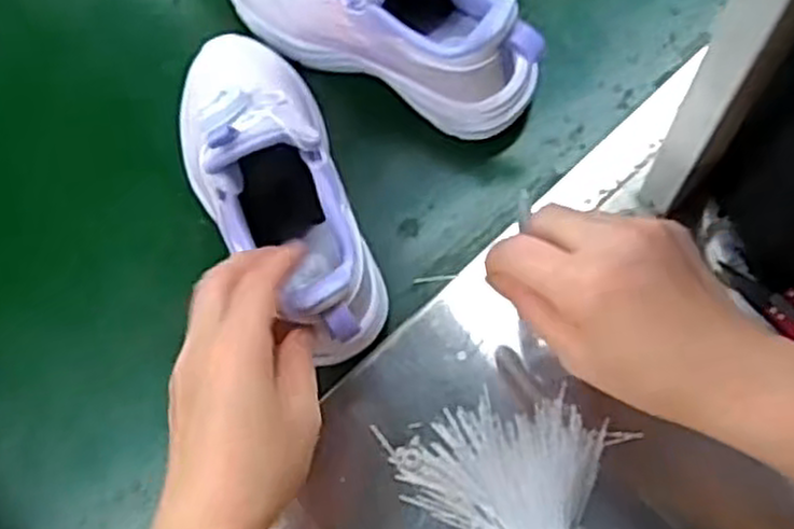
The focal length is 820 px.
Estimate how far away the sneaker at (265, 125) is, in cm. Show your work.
Opposite edges: (215, 37), (336, 365)
Physical size across the view: about 19.0 cm
Size in the image = sqrt((336 - 215)^2 + (365 - 37)^2) = 350 px
Distance = focal length * physical size / size in the image = 820 * 19.0 / 350 = 44.5 cm
